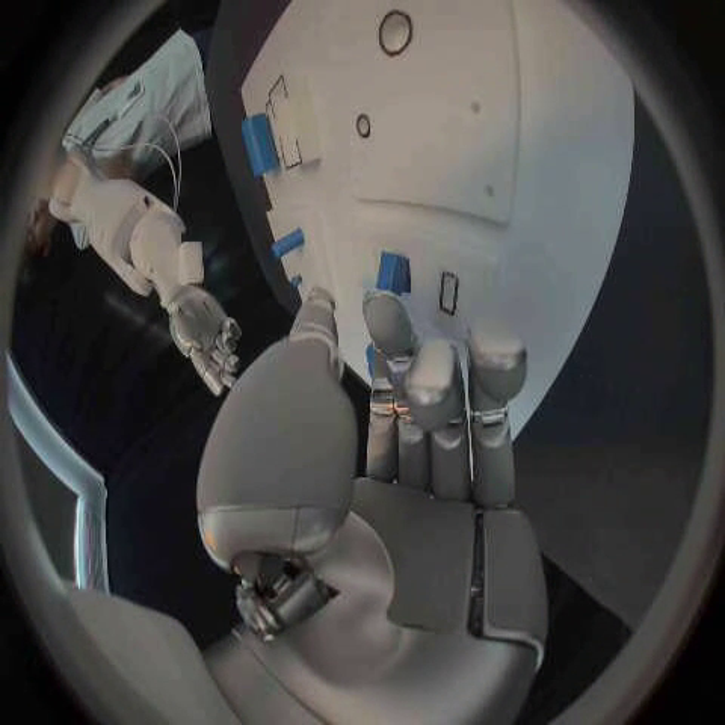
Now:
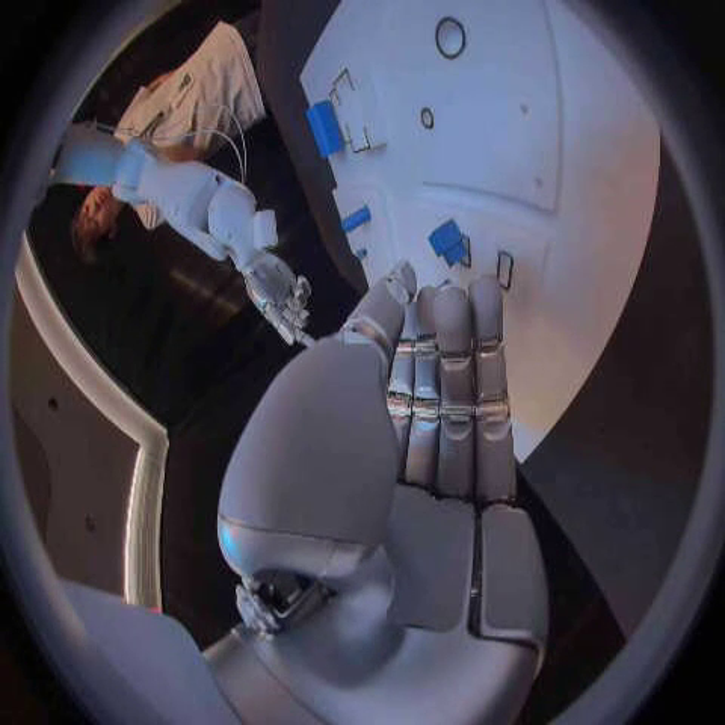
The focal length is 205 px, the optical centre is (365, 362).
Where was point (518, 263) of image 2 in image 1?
[465, 285]
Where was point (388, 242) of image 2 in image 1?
[323, 267]
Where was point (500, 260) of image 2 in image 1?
[444, 282]
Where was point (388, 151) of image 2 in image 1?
[323, 166]
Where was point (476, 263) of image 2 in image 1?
[416, 288]
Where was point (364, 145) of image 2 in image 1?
[296, 160]
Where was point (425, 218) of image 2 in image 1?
[360, 239]
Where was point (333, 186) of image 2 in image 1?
[267, 207]
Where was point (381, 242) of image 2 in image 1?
[316, 268]
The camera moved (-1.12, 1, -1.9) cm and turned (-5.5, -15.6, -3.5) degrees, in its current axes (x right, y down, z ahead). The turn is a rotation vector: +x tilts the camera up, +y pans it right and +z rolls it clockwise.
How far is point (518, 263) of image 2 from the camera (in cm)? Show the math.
Match in image 1: (465, 285)
Lens distortion: too large to triangulate
Depth by eye ≈ 10.4 cm
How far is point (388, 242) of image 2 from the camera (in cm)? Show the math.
Match in image 1: (323, 267)
Lens distortion: too large to triangulate
Depth by eye ≈ 23.5 cm
